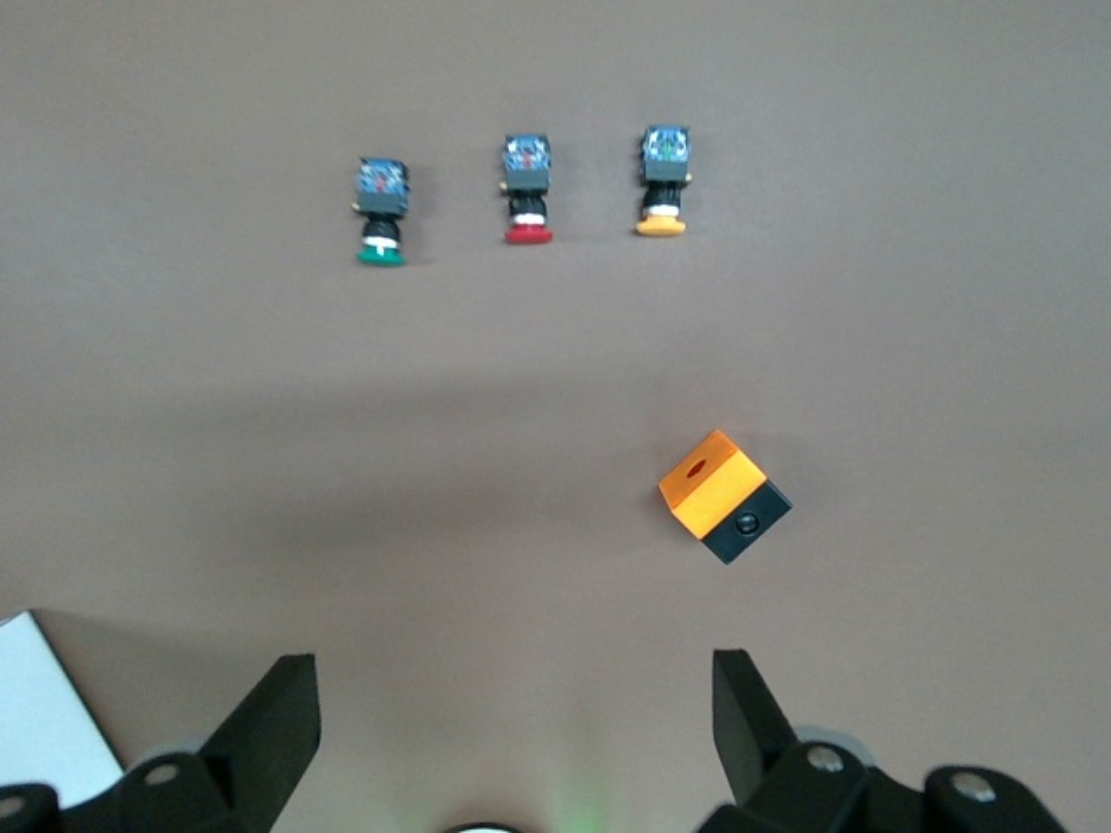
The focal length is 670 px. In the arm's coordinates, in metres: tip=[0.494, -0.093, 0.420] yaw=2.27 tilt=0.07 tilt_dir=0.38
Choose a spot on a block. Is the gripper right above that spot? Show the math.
Block: pixel (719, 493)
Spot straight below the gripper: (553, 399)
Offset right in the picture ≈ 0.129 m
Offset up in the picture ≈ -0.064 m
Picture right, in the arm's axes = (cos(yaw), sin(yaw)) = (cos(2.27), sin(2.27)) = (-0.644, 0.765)
Picture up, in the arm's axes = (-sin(yaw), cos(yaw)) = (-0.765, -0.644)
Move = offset right · picture right + offset up · picture up = 0.129 · (-0.644, 0.765) + (-0.064) · (-0.765, -0.644) = (-0.034, 0.140) m
Target = tip + move = (0.494, -0.093) + (-0.034, 0.140) = (0.460, 0.047) m
Length of the move = √((-0.034)² + 0.140²) = 0.144 m
Lined up (within 0.02 m)? 0.144 ≥ 0.02, so no
